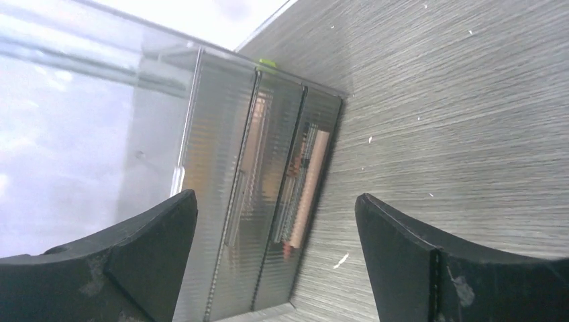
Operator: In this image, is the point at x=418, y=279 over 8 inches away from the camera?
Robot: no
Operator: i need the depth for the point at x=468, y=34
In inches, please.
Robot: 8.5
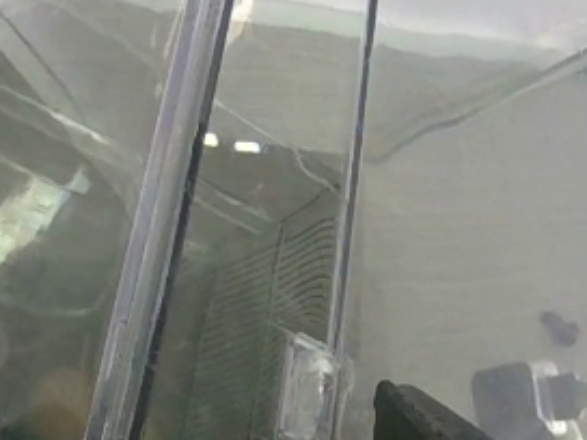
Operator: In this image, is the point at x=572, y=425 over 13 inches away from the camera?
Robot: no
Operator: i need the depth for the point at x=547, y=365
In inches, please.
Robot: 9.7
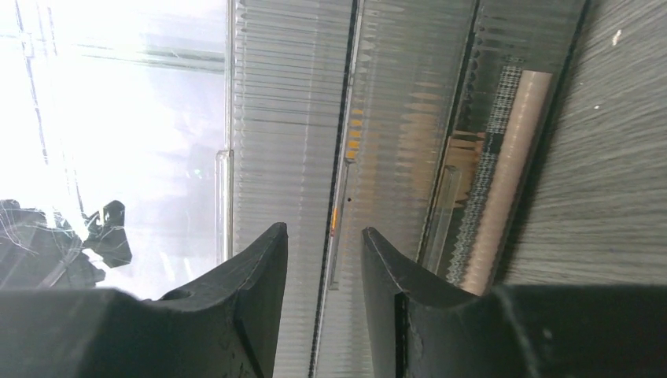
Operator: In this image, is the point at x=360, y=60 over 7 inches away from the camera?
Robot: no
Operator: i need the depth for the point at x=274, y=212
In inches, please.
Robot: 6.2
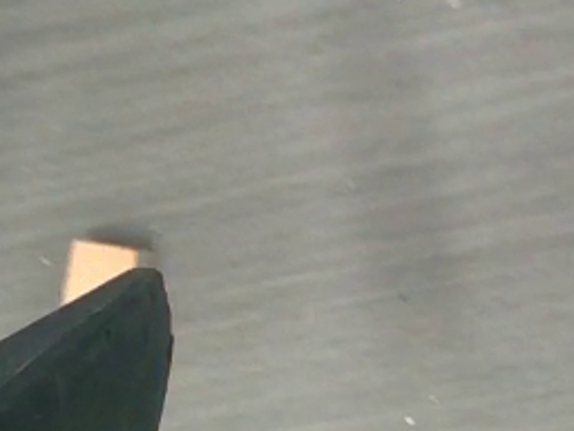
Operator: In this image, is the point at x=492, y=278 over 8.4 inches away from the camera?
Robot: yes
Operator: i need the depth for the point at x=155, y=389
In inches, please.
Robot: 5.9
